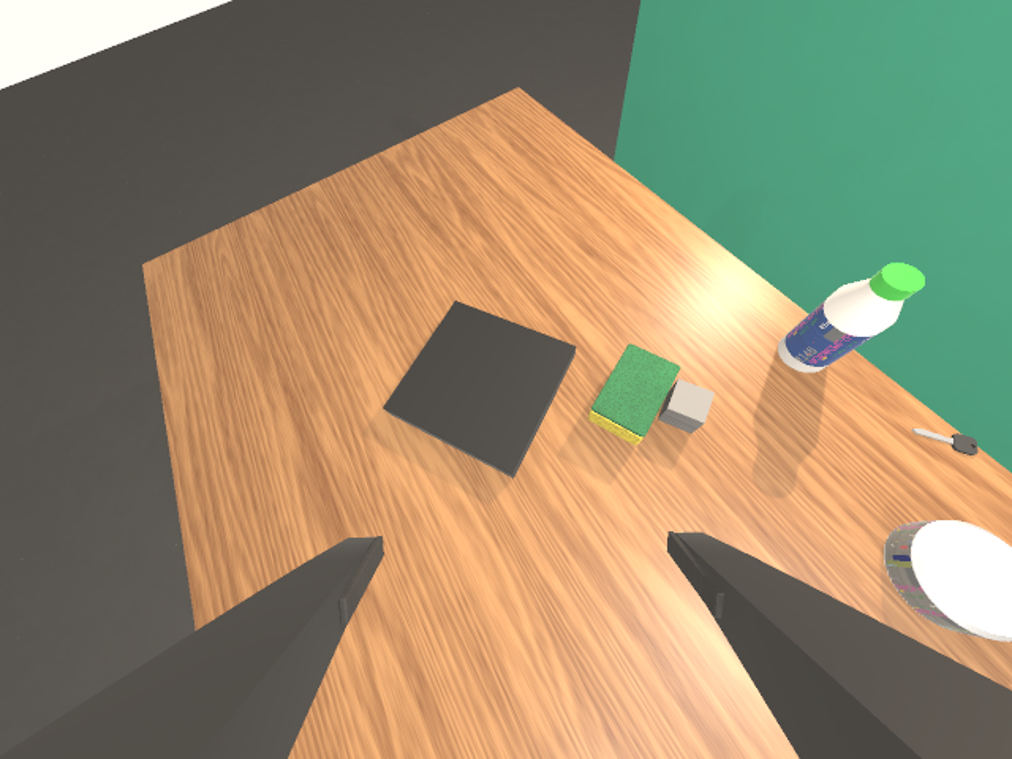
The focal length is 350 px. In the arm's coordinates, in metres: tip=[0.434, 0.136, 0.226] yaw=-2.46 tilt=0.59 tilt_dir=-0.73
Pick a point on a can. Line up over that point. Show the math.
Can: at (954, 576)
Going straight down, the gripper lands at: (542, 543)
Offset right in the image ≈ 0.326 m
Offset up in the image ≈ -0.030 m
Image right, in the arm's axes = (cos(yaw), sin(yaw)) = (cos(-2.46), sin(-2.46)) = (-0.777, -0.630)
Image up, in the arm's axes = (-sin(yaw), cos(yaw)) = (0.630, -0.777)
Move = offset right · image right + offset up · image up = 0.326 · (-0.777, -0.630) + (-0.030) · (0.630, -0.777) = (-0.272, -0.182) m
Goal = tip + move = (0.434, 0.136) + (-0.272, -0.182) = (0.162, -0.046) m
Length of the move = √((-0.272)² + (-0.182)²) = 0.327 m
Lined up before the move (within 0.02 m)? 0.327 ≥ 0.02, so no
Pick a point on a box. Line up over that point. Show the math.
Box: at (483, 386)
Going straight down, the gripper lands at: (542, 543)
Offset right in the image ≈ -0.058 m
Offset up in the image ≈ 0.165 m
Image right, in the arm's axes = (cos(yaw), sin(yaw)) = (cos(-2.46), sin(-2.46)) = (-0.777, -0.630)
Image up, in the arm's axes = (-sin(yaw), cos(yaw)) = (0.630, -0.777)
Move = offset right · image right + offset up · image up = -0.058 · (-0.777, -0.630) + 0.165 · (0.630, -0.777) = (0.149, -0.092) m
Goal = tip + move = (0.434, 0.136) + (0.149, -0.092) = (0.583, 0.044) m
Length of the move = √(0.149² + (-0.092)²) = 0.175 m
Lined up before the move (within 0.02 m)? 0.175 ≥ 0.02, so no
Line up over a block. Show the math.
Block: at (687, 407)
Going straight down, the gripper lands at: (542, 543)
Offset right in the image ≈ 0.155 m
Offset up in the image ≈ 0.123 m
Image right, in the arm's axes = (cos(yaw), sin(yaw)) = (cos(-2.46), sin(-2.46)) = (-0.777, -0.630)
Image up, in the arm's axes = (-sin(yaw), cos(yaw)) = (0.630, -0.777)
Move = offset right · image right + offset up · image up = 0.155 · (-0.777, -0.630) + 0.123 · (0.630, -0.777) = (-0.043, -0.193) m
Goal = tip + move = (0.434, 0.136) + (-0.043, -0.193) = (0.391, -0.057) m
Length of the move = √((-0.043)² + (-0.193)²) = 0.198 m
Lined up before the move (within 0.02 m)? 0.198 ≥ 0.02, so no
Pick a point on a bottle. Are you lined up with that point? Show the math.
Bottle: at (849, 318)
Going straight down, the gripper lands at: (542, 543)
Offset right in the image ≈ 0.291 m
Offset up in the image ≈ 0.180 m
Image right, in the arm's axes = (cos(yaw), sin(yaw)) = (cos(-2.46), sin(-2.46)) = (-0.777, -0.630)
Image up, in the arm's axes = (-sin(yaw), cos(yaw)) = (0.630, -0.777)
Move = offset right · image right + offset up · image up = 0.291 · (-0.777, -0.630) + 0.180 · (0.630, -0.777) = (-0.113, -0.323) m
Goal = tip + move = (0.434, 0.136) + (-0.113, -0.323) = (0.321, -0.187) m
Length of the move = √((-0.113)² + (-0.323)²) = 0.342 m
Lined up (within 0.02 m)? 0.342 ≥ 0.02, so no
